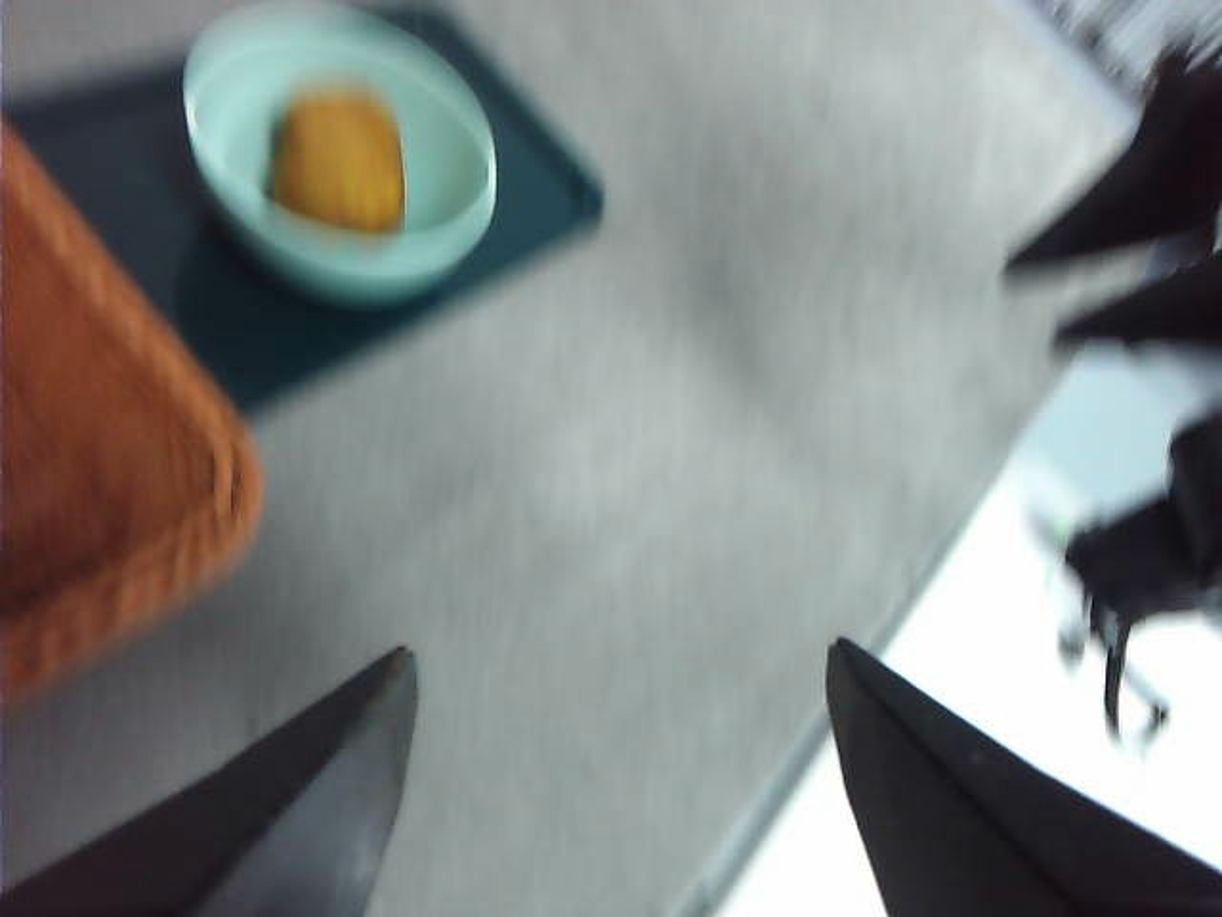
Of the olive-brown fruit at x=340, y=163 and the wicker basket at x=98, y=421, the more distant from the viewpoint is the olive-brown fruit.
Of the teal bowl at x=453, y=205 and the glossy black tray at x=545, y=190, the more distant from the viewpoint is the glossy black tray.
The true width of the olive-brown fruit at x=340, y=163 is 5.1cm.
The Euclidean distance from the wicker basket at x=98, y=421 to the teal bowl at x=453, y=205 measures 17.5cm.
